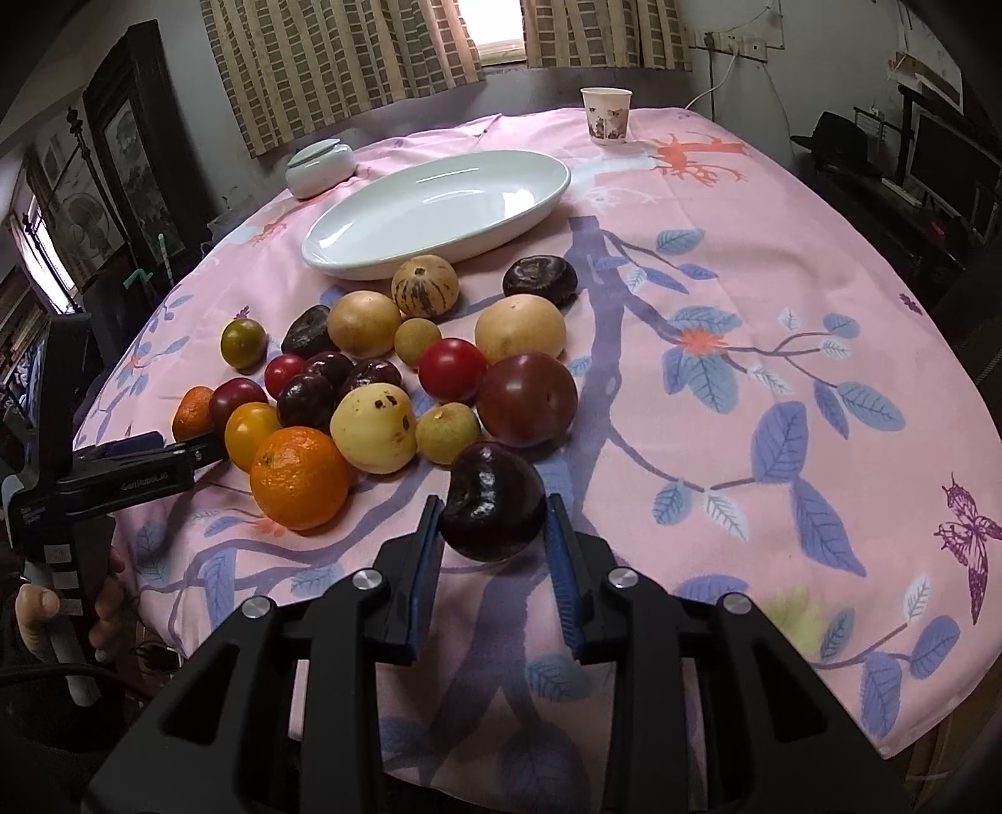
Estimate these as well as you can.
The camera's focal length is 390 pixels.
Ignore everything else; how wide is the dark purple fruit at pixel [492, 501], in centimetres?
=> 3.0 centimetres
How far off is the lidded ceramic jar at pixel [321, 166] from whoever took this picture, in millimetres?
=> 528 millimetres
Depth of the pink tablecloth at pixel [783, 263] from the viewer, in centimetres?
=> 20.3 centimetres
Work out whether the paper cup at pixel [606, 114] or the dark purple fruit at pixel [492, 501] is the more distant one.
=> the paper cup
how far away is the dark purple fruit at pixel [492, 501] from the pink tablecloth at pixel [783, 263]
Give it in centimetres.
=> 26.0 centimetres
